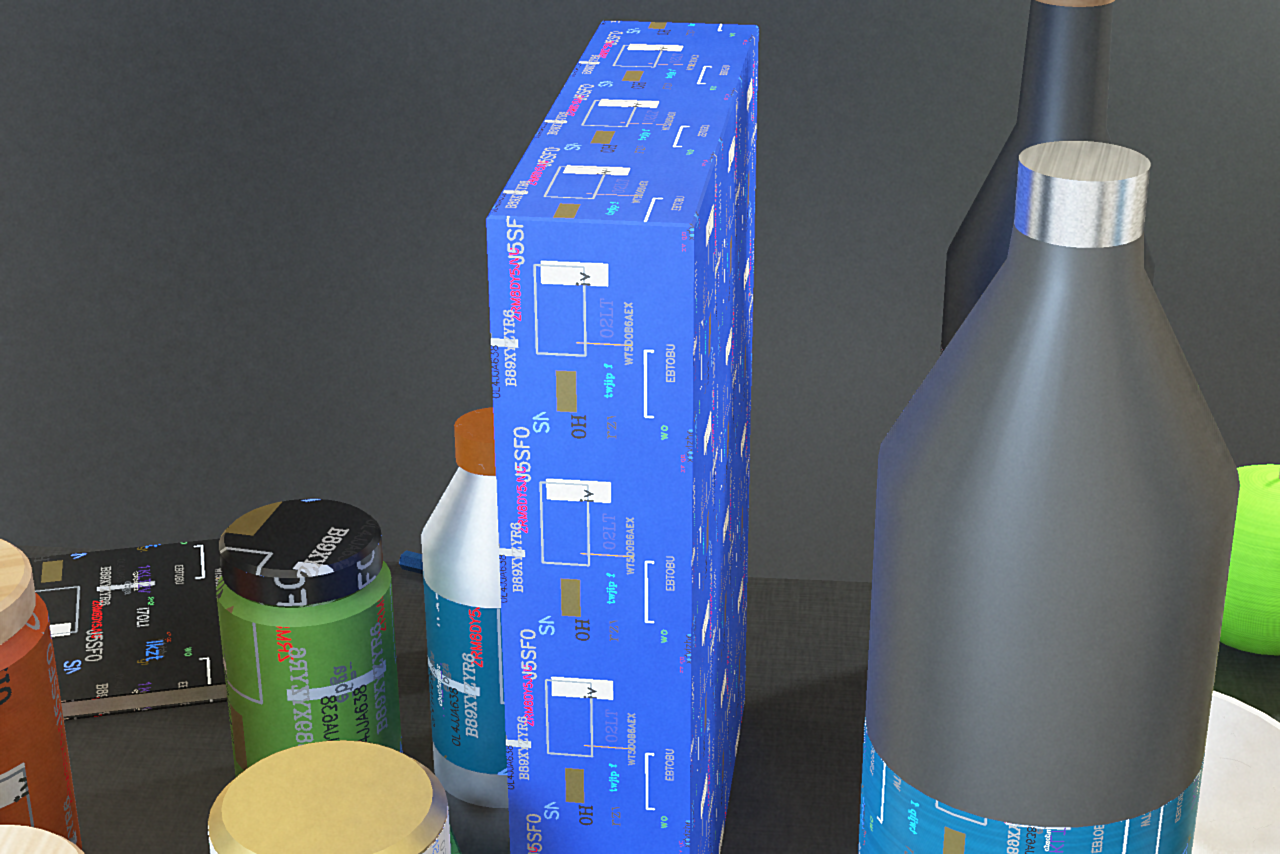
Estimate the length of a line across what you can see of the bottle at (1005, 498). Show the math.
True span ≈ 8.5 cm
Endpoints: (877, 492), (1236, 510)
Span in pixels = sqrt((1236 - 877)^2 + (510 - 492)^2) = 359 px
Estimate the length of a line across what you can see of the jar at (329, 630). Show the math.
True span ≈ 6.0 cm
Endpoints: (222, 642), (393, 624)
Span in pixels = sqrt((393 - 222)^2 + (642 - 624)^2) = 172 px
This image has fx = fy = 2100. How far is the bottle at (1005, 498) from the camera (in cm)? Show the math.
Depth = focal length * true span / span in pixels = 2100 * 8.5 / 359 = 49.7 cm
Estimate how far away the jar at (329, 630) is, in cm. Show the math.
Depth = focal length * true span / span in pixels = 2100 * 6.0 / 172 = 73.3 cm
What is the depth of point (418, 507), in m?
1.301
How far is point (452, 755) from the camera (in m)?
0.783
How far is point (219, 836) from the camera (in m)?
0.570
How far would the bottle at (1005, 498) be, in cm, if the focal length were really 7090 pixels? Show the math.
Depth = focal length * true span / span in pixels = 7090 * 8.5 / 359 = 167.9 cm
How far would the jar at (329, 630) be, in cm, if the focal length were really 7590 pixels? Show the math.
Depth = focal length * true span / span in pixels = 7590 * 6.0 / 172 = 264.8 cm
